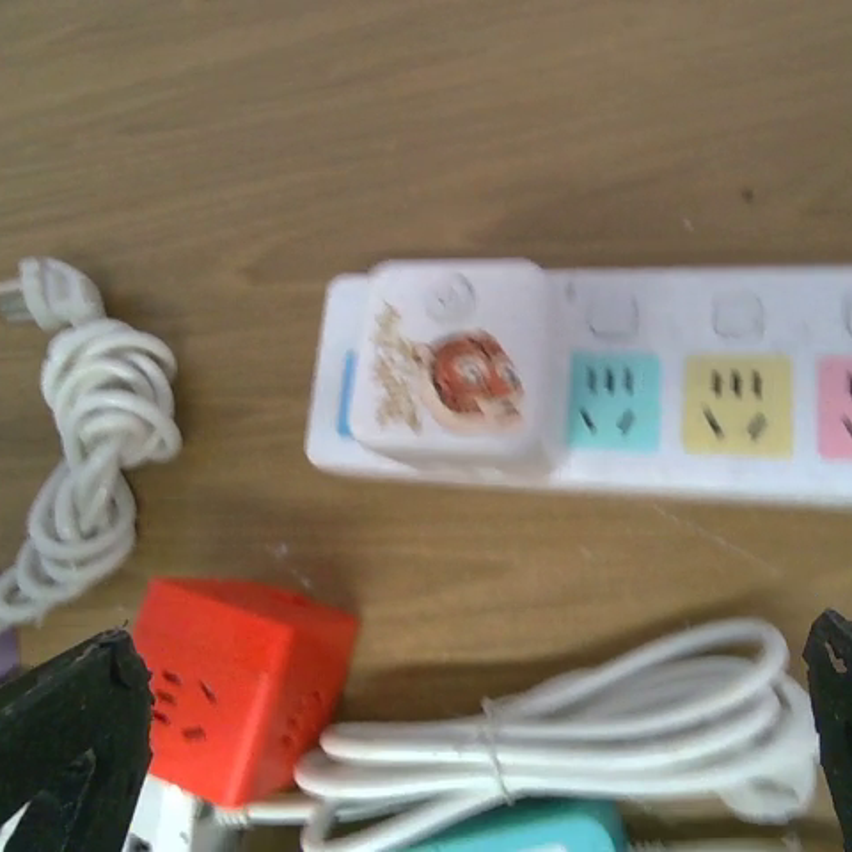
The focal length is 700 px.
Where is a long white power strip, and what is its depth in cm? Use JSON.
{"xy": [806, 386], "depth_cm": 22.4}
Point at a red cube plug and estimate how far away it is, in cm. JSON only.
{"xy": [247, 657], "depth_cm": 22.2}
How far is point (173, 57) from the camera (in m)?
0.370
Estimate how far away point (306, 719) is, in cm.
24.3
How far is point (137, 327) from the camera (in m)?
0.336
